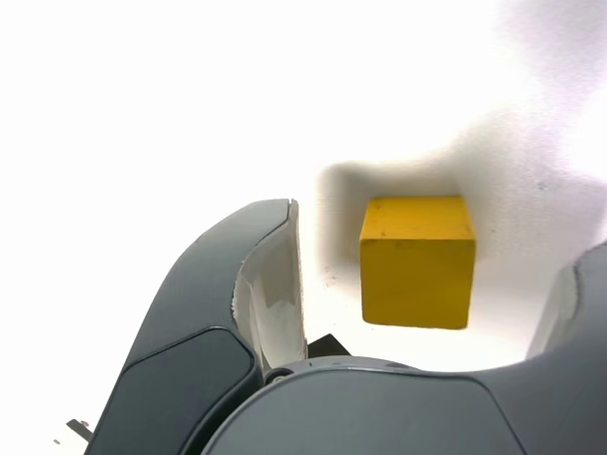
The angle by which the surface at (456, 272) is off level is 2°.
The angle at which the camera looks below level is 60°.
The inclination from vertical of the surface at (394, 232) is 2°.
